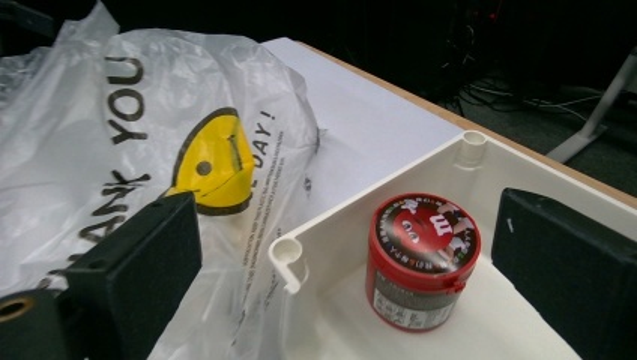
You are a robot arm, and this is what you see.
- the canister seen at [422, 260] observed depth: 18.1 centimetres
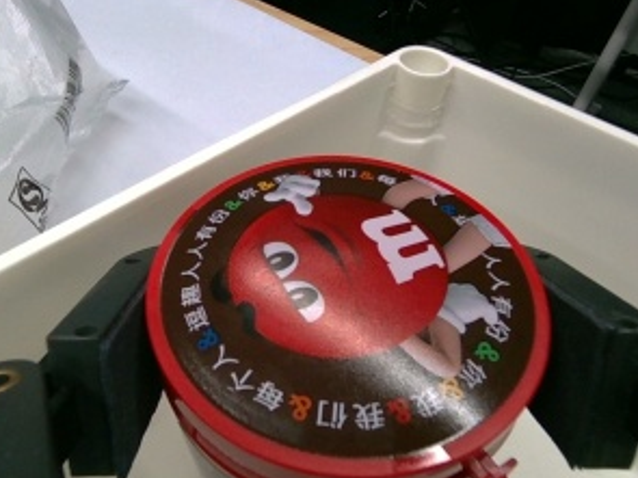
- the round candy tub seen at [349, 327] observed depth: 7.2 centimetres
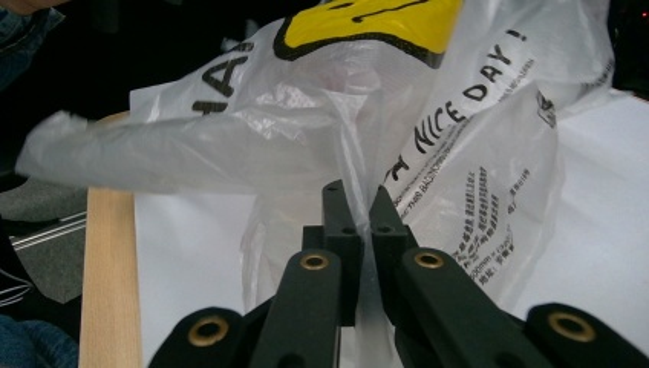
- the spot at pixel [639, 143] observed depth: 29.8 centimetres
